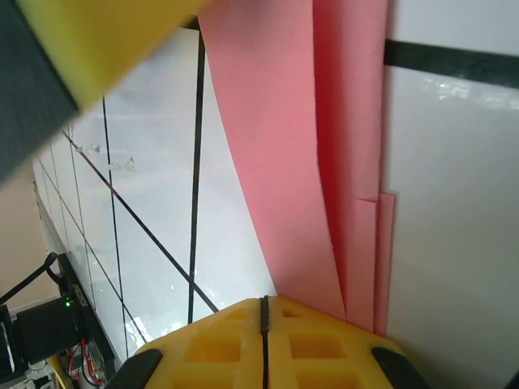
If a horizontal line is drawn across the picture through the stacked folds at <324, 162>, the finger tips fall below it.
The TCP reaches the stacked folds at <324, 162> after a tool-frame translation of 1 centimetre right, 5 centimetres up and 0 centimetres back.
